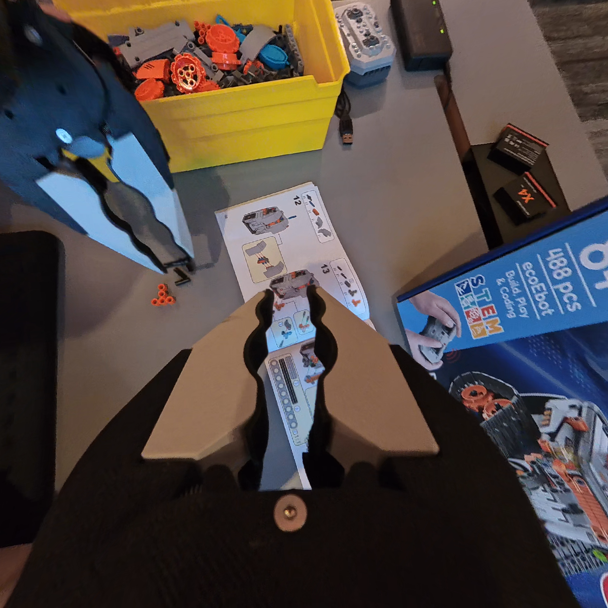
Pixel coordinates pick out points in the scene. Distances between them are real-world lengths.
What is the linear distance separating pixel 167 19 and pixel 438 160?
383mm

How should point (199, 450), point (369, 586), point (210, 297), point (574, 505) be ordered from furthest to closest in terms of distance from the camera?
1. point (210, 297)
2. point (574, 505)
3. point (199, 450)
4. point (369, 586)

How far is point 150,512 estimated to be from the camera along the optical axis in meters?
0.048

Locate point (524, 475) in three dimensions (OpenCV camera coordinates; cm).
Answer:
(15.8, 12.6, 20.4)

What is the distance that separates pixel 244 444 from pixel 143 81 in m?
0.457

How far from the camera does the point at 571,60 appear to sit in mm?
1434

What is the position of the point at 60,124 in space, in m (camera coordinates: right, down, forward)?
(-0.141, -0.102, 0.163)

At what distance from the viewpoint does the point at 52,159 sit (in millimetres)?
172

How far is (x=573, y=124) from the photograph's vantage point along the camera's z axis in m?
0.403

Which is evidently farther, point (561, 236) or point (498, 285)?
point (498, 285)

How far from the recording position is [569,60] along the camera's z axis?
4.702 feet

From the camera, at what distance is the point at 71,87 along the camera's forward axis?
15.7cm

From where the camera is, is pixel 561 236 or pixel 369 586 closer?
pixel 369 586

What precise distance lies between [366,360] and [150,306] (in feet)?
0.950

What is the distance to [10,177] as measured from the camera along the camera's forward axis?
16.8 centimetres

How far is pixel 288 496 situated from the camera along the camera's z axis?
51 millimetres

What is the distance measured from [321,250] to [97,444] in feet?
0.958

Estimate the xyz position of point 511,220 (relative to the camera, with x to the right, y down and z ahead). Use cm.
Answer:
(25.2, -9.9, 36.1)

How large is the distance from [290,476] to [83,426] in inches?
8.44

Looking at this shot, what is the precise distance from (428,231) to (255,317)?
30.7 cm

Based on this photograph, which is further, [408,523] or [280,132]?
[280,132]

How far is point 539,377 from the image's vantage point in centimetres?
19.4

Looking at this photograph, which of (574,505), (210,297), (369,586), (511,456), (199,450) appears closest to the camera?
(369,586)
